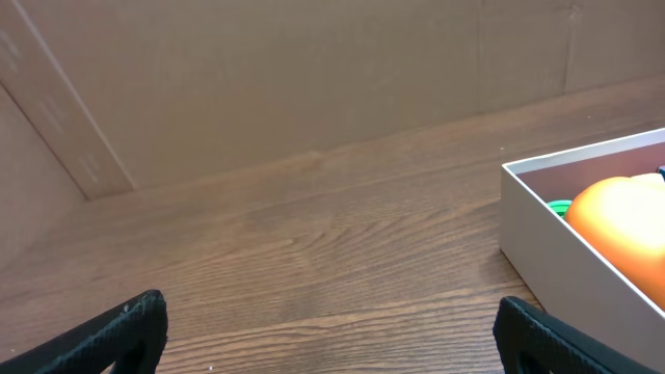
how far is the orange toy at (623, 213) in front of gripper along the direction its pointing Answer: That'd be 11.0 cm.
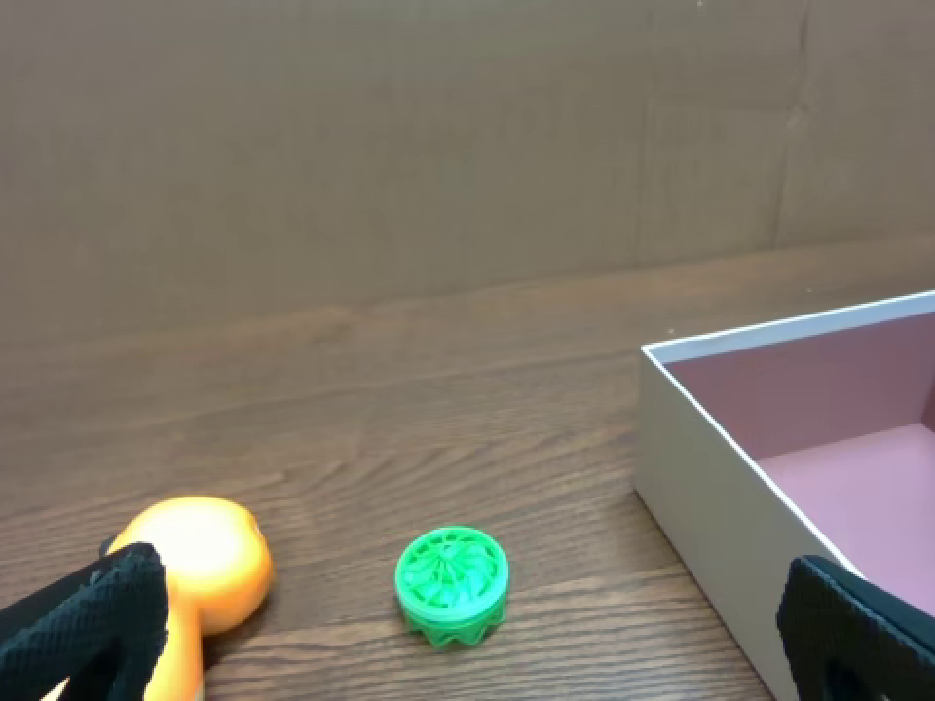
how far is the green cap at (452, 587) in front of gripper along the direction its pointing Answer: That'd be 13.1 cm.
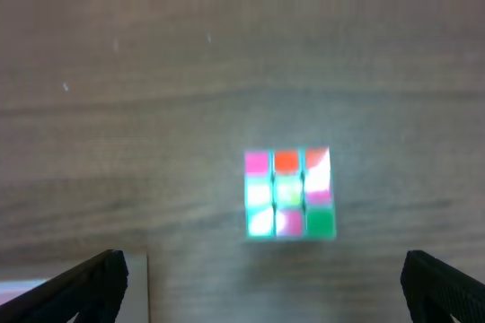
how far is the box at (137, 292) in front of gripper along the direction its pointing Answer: That'd be 9.8 cm.
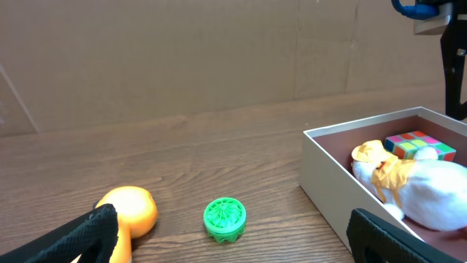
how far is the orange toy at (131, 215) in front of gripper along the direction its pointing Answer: That'd be 12.4 cm.
